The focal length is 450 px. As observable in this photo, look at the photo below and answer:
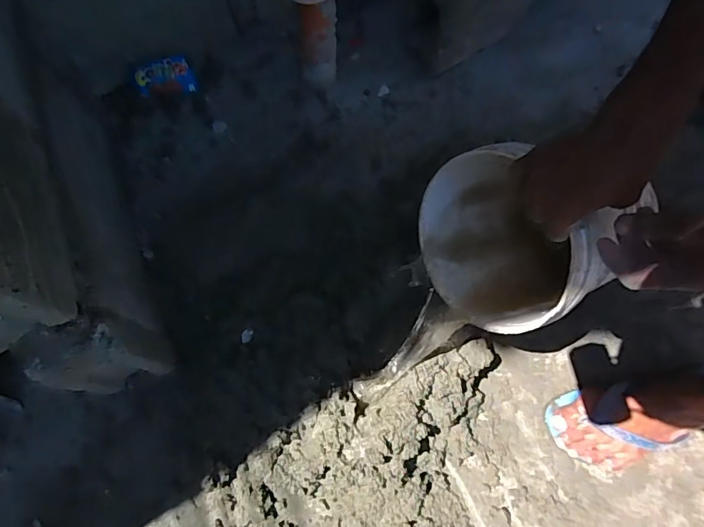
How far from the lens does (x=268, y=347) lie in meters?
0.629

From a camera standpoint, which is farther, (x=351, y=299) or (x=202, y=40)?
(x=202, y=40)

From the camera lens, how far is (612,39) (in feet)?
2.715

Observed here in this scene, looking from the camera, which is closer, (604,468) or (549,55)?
(604,468)

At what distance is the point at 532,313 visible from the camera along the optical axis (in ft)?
1.732

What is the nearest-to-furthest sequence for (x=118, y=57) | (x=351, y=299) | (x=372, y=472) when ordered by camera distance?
(x=372, y=472) < (x=351, y=299) < (x=118, y=57)

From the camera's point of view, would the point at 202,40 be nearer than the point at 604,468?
No

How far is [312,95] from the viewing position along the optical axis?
2.619 ft

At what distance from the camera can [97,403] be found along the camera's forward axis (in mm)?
688

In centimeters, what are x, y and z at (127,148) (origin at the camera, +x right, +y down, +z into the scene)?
(-38.9, -20.0, 76.8)

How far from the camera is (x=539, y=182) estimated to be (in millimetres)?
398

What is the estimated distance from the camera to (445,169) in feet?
1.679

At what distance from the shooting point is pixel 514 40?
2.744ft

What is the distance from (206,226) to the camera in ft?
2.414

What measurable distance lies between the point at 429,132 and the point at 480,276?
33.3 cm

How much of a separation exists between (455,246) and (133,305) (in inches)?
16.67

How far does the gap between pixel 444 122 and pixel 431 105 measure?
41 mm

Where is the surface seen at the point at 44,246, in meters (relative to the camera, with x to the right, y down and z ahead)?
(-0.304, -0.017, 0.434)

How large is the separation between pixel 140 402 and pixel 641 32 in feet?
3.431

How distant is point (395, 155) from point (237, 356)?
420 millimetres

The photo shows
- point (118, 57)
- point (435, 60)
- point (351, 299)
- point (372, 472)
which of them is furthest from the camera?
point (435, 60)

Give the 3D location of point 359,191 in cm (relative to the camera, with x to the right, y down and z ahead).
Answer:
(1.2, -12.0, 75.4)

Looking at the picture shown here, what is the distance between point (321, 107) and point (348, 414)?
1.702 feet
